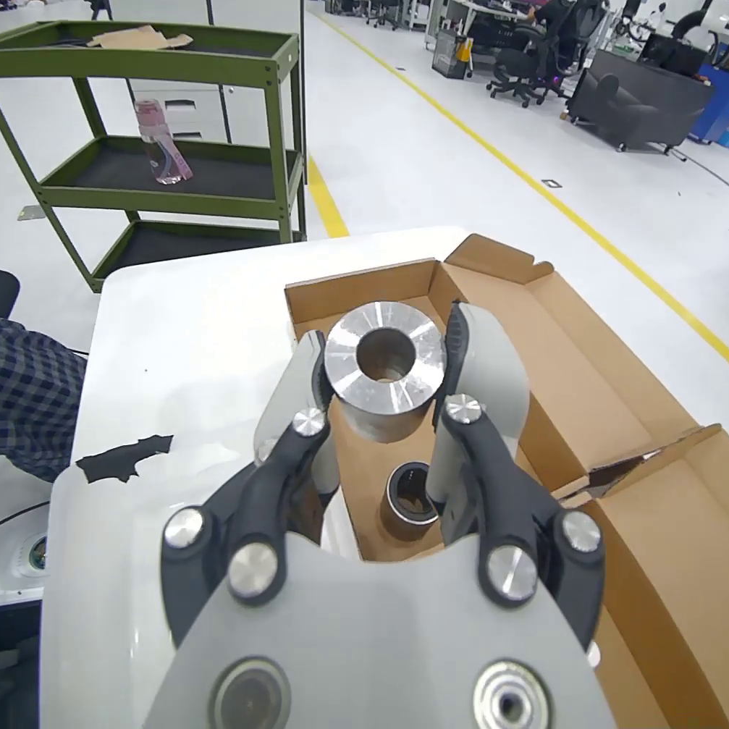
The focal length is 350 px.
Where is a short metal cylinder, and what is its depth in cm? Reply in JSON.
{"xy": [389, 403], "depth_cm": 10.3}
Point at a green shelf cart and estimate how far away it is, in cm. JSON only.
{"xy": [237, 180], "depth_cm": 102.9}
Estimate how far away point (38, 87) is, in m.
2.391
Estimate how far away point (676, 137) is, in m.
2.703
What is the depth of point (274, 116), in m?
0.760
